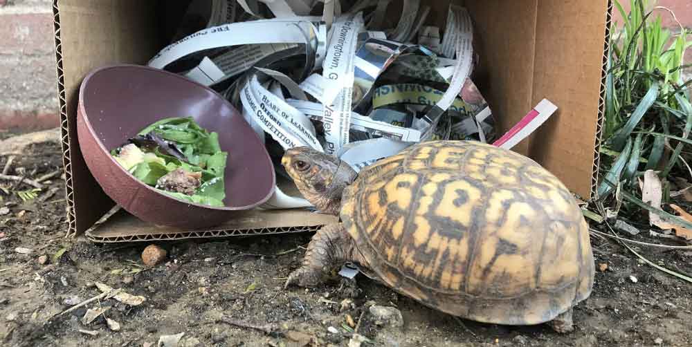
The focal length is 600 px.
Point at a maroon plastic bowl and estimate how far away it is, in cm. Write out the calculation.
Location: (149, 105)
Edge pixels: (79, 94), (268, 198)
Apparent size = sqrt((268 - 79)^2 + (198 - 94)^2) = 216 px
Actual size: about 13.3 cm
Depth = focal length * actual size / apparent size = 600 * 13.3 / 216 = 36.9 cm
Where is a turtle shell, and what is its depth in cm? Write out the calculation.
Location: (471, 232)
Edge pixels: (344, 191), (592, 272)
Apparent size = sqrt((592 - 344)^2 + (272 - 191)^2) = 261 px
Actual size: about 12.1 cm
Depth = focal length * actual size / apparent size = 600 * 12.1 / 261 = 27.8 cm
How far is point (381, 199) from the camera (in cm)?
29.8
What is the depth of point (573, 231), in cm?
28.0
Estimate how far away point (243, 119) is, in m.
0.41
